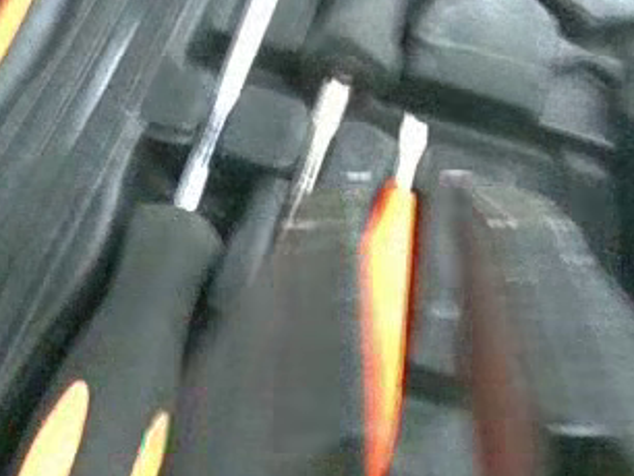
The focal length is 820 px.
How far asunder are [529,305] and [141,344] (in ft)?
0.288

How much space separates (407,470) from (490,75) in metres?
0.092

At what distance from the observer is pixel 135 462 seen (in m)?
0.135

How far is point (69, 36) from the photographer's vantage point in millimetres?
167

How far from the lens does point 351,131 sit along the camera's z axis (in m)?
0.175

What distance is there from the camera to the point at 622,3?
0.211 metres

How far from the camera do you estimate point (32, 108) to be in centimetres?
15.7

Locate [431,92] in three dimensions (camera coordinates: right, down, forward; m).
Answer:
(0.027, -0.034, 0.187)

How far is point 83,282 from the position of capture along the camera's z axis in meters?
0.148

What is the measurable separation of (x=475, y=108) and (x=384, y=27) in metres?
0.029

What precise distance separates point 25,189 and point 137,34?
1.73 inches

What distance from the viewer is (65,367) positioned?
14.1 centimetres

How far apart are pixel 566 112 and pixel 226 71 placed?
0.081 metres

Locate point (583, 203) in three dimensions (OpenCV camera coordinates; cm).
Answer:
(6.2, -0.8, 19.0)

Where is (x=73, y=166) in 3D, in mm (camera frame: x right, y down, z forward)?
(-46, -14, 154)

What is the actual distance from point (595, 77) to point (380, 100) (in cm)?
5.6

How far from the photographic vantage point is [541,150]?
193 mm

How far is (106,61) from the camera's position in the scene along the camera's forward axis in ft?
0.546
